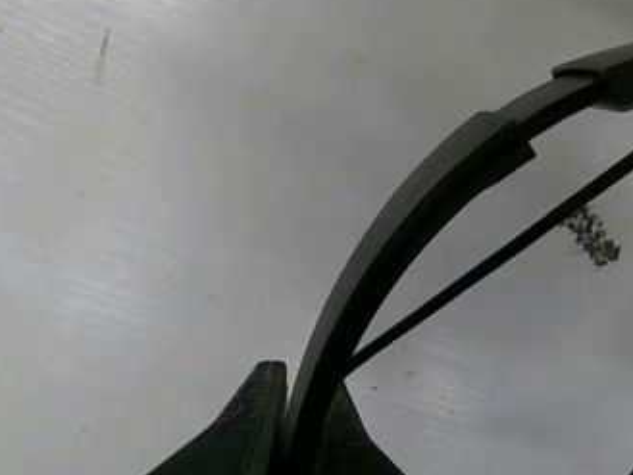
Question: distance camera the spot at pixel (466, 422)
(Unit: inches) Just the number.
Answer: 11.6

Question: Give me the range from the camera to the spot at pixel (75, 381). (Unit: inches) Just the number.
Answer: 10.8

Question: Check whether the distance from the camera to the spot at pixel (212, 108) exceeds 16 inches.
Answer: No

Question: does the spot at pixel (24, 172) sit further than 20 inches away from the lens
Answer: No

Question: Estimate the distance between the camera and the spot at pixel (14, 249). (Unit: inches) Just the number.
Answer: 10.0

